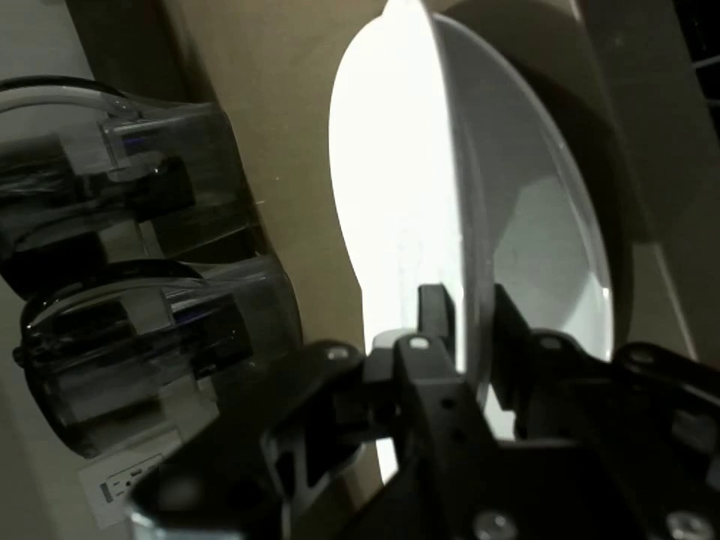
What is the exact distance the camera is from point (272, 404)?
10.4 centimetres

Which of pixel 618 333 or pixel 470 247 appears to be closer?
pixel 470 247

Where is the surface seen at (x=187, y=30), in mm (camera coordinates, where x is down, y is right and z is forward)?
(-266, -192, 613)

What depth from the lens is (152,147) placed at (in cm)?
57.6

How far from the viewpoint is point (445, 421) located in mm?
92

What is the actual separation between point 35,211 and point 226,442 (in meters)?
0.541

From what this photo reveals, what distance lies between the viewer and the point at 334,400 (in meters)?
0.111

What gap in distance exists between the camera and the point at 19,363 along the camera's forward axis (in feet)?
1.603

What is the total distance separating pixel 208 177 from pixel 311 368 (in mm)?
532

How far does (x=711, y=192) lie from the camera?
0.567 ft

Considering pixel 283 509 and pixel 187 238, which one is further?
pixel 187 238

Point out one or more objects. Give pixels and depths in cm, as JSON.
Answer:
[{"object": "counter", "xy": [277, 112], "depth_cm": 45.3}]

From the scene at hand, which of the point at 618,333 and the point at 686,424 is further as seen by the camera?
the point at 618,333

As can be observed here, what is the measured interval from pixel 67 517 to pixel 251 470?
707 millimetres

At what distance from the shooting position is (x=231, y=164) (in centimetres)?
61.0

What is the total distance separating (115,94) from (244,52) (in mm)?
153

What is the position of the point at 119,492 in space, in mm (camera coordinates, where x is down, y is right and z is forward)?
(270, -292, 670)

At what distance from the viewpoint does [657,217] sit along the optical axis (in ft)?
0.541
